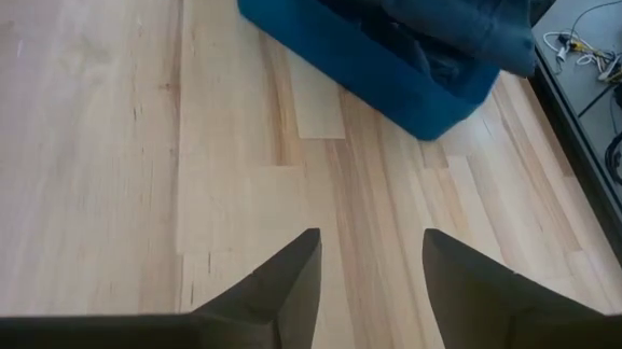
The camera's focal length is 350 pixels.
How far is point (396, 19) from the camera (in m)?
0.303
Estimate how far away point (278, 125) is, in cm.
29.5
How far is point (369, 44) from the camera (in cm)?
29.2
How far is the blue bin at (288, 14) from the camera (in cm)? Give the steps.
True size ≈ 22.8 cm
Opposite edges: (248, 18), (474, 109)
Size in pixels = √((474 − 248)² + (109 − 18)²) = 244 px
Depth = focal length × true size ÷ size in pixels = 350 × 22.8 ÷ 244 = 32.7 cm
